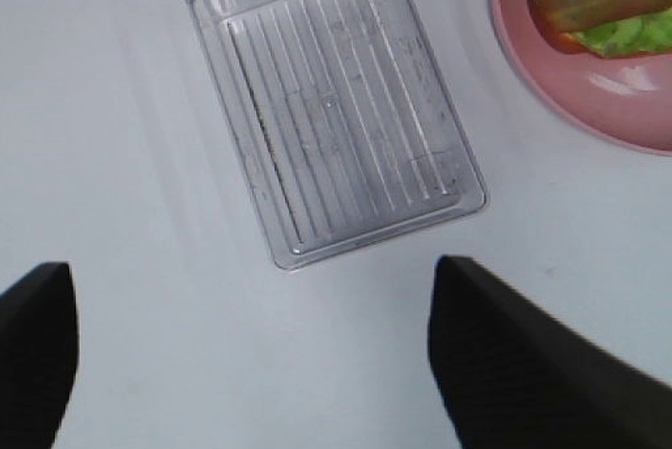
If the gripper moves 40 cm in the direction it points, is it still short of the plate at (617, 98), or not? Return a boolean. False
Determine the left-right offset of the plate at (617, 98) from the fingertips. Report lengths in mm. Estimate: 233 mm to the right.
